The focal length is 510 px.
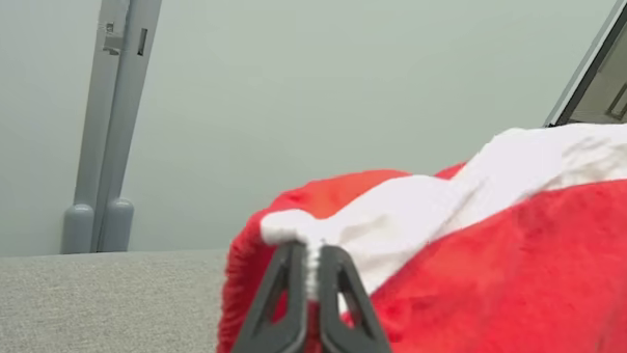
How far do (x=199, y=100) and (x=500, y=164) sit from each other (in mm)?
630

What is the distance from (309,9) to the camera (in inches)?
30.39

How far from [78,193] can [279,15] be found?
0.38m

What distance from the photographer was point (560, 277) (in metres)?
0.18

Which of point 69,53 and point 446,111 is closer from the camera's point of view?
point 69,53

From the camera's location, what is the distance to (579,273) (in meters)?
0.18

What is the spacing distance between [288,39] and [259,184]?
24.6cm

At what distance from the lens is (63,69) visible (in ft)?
2.02

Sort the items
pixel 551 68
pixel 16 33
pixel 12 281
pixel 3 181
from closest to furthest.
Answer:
pixel 12 281
pixel 16 33
pixel 3 181
pixel 551 68

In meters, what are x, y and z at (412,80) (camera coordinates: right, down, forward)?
(0.180, -0.172, 0.953)

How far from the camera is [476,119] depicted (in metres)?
1.11

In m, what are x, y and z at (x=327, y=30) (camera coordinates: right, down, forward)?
(0.021, -0.221, 0.805)

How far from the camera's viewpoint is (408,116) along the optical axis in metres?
0.99

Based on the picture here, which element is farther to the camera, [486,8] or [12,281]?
[486,8]

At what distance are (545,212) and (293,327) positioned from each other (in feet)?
0.45

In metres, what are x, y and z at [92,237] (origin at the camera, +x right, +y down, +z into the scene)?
(-0.331, 0.091, 0.744)

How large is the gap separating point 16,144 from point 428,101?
0.71 metres

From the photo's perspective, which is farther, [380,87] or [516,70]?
[516,70]

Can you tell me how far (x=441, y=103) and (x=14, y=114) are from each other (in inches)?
29.31

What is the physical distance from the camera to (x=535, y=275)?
17.3 centimetres

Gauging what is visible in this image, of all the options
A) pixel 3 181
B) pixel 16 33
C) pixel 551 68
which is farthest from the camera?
pixel 551 68

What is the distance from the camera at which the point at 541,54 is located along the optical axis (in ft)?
3.66

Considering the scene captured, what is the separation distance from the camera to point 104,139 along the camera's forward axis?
69.1 cm
